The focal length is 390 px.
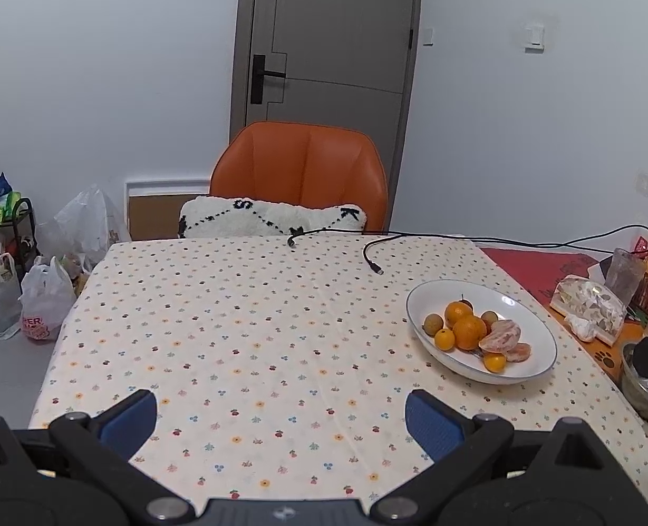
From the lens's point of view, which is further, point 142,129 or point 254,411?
point 142,129

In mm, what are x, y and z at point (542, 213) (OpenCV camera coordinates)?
(711, -174, 1130)

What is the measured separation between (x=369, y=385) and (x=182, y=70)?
1.633 metres

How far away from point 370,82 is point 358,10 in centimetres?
37.7

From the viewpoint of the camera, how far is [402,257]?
2.238ft

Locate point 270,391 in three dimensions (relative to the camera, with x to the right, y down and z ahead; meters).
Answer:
(-0.050, 0.121, 0.354)

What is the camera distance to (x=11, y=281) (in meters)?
1.243

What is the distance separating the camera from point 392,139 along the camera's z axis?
6.372 ft

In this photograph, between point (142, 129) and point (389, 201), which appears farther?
point (389, 201)

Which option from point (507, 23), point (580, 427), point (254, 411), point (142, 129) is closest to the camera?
point (580, 427)

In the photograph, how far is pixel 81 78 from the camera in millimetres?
1358

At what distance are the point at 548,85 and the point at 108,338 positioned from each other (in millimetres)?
1345

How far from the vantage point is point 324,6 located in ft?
5.054

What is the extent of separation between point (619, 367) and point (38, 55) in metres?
2.168

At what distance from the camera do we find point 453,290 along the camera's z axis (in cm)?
52.3

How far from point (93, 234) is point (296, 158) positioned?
38.07 inches

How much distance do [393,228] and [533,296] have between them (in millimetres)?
1491

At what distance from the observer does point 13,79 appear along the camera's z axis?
4.019 feet

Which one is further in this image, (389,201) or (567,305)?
(389,201)

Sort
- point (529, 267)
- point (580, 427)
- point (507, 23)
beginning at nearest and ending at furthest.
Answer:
point (580, 427), point (529, 267), point (507, 23)

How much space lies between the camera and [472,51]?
135.2cm

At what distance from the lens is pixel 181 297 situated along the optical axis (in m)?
0.476

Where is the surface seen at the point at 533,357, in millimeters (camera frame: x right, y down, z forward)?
(264, 110, 428)
